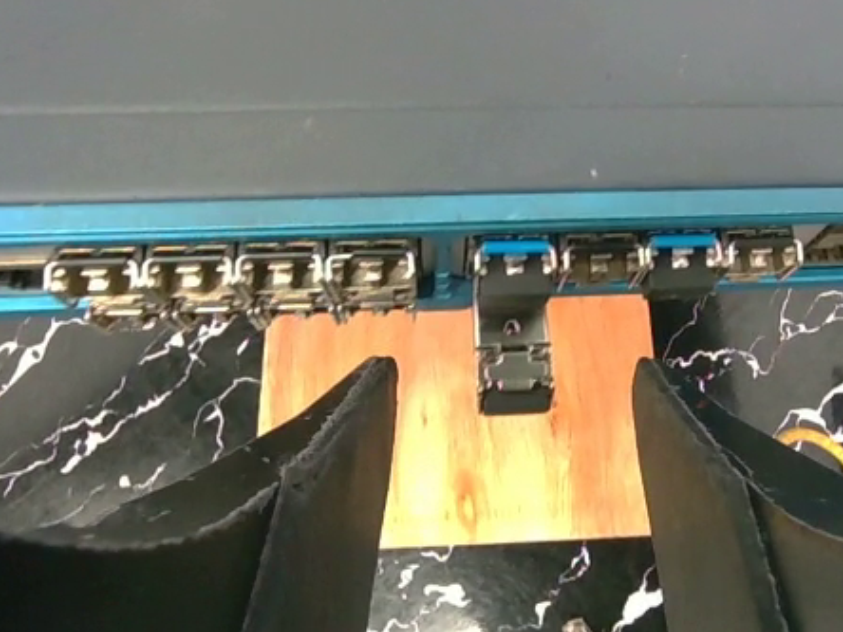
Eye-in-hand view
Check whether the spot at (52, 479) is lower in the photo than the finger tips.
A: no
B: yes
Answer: B
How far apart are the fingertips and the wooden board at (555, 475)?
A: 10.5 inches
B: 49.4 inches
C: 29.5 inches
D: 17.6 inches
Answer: A
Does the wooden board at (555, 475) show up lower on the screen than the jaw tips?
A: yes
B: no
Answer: A
